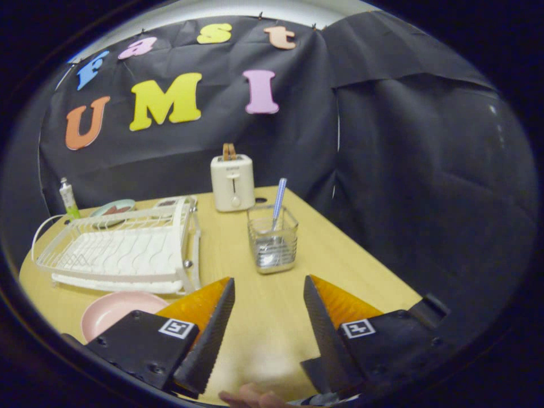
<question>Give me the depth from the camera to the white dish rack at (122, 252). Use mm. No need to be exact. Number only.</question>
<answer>305</answer>
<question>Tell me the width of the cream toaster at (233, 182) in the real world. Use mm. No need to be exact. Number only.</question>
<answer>116</answer>
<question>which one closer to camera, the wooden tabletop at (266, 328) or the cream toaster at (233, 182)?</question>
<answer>wooden tabletop</answer>
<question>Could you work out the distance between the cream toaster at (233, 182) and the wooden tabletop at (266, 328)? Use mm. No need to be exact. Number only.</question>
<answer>416</answer>
